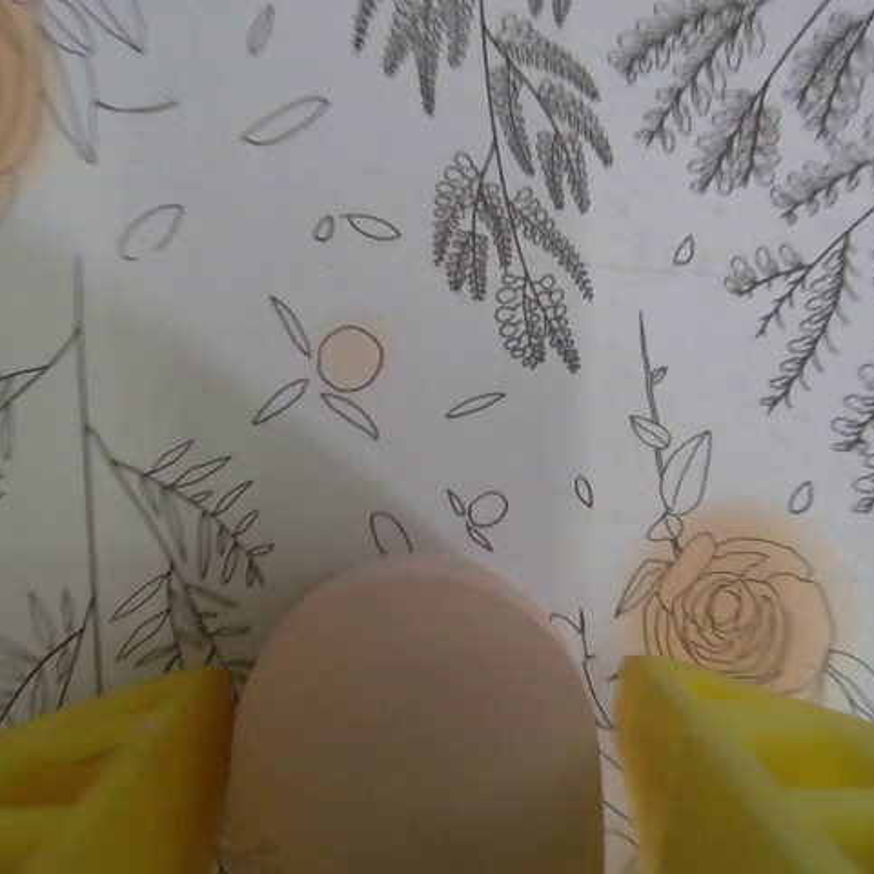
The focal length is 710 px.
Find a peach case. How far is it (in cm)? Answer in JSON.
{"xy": [416, 709], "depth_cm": 6.9}
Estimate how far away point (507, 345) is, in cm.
9.9
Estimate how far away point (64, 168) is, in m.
0.102
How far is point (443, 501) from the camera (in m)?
0.099
